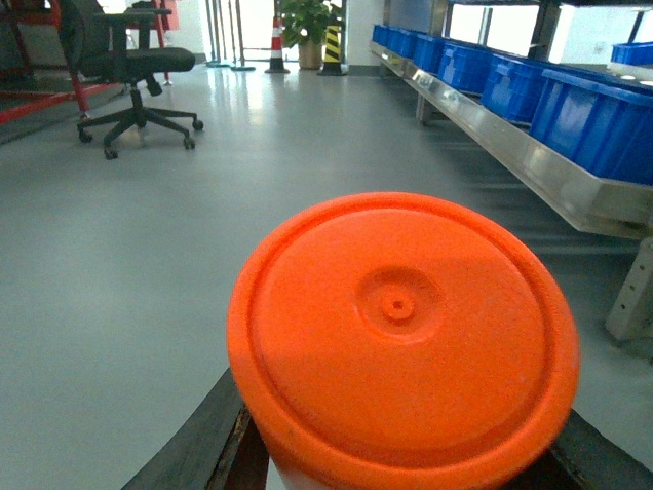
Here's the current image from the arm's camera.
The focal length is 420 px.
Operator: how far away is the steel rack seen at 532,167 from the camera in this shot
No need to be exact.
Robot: 99 cm
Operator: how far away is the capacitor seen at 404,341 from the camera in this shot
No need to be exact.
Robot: 6 cm
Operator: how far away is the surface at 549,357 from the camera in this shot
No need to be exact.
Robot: 6 cm
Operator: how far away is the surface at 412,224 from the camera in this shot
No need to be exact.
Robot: 7 cm
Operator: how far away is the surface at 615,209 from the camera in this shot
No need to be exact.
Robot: 79 cm
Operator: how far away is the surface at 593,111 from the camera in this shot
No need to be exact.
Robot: 83 cm
